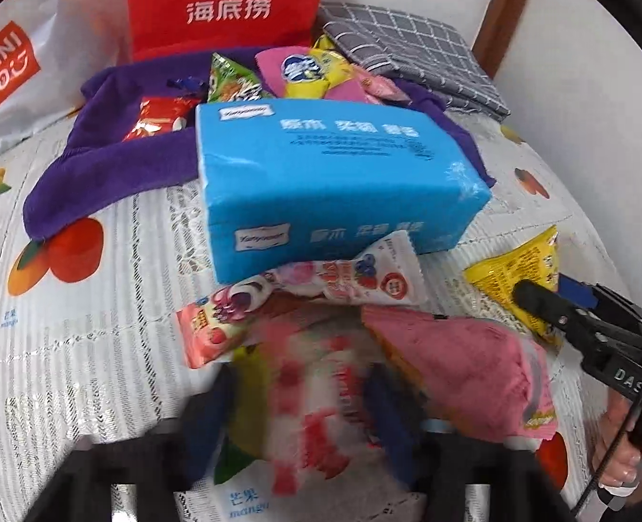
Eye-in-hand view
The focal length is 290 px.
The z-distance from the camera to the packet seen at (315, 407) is 0.108 metres.
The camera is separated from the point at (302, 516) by 0.085 metres.
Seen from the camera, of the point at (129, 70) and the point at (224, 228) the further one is the point at (129, 70).
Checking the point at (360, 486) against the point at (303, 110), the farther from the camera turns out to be the point at (303, 110).
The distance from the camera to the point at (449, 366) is 0.101 metres.
